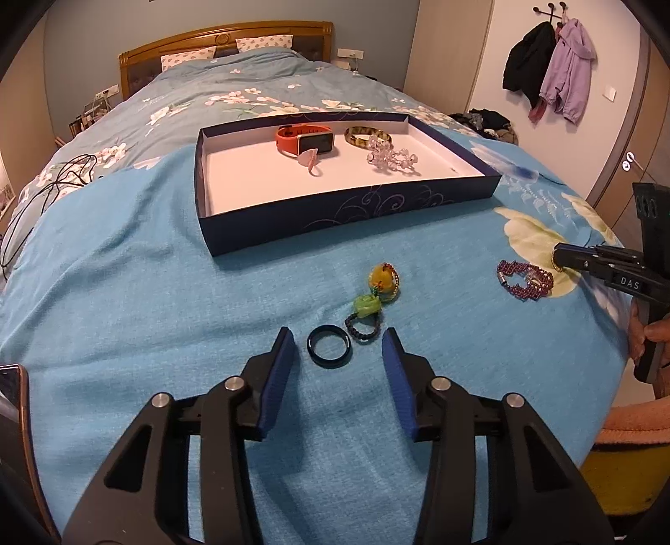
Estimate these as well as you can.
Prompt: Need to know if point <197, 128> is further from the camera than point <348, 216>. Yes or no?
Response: yes

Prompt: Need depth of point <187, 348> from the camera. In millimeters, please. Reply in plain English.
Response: Its depth is about 114 millimetres.

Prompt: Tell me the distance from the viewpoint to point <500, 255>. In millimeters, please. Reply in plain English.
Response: I'd estimate 192 millimetres.

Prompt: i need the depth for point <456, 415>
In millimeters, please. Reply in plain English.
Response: It's roughly 60 millimetres from the lens.

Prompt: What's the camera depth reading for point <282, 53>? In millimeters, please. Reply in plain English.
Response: It's about 1312 millimetres away.

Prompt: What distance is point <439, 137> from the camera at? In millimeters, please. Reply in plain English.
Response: Point <439, 137> sits about 300 millimetres away.

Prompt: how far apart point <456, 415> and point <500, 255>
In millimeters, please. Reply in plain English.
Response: I'd say 177 millimetres.

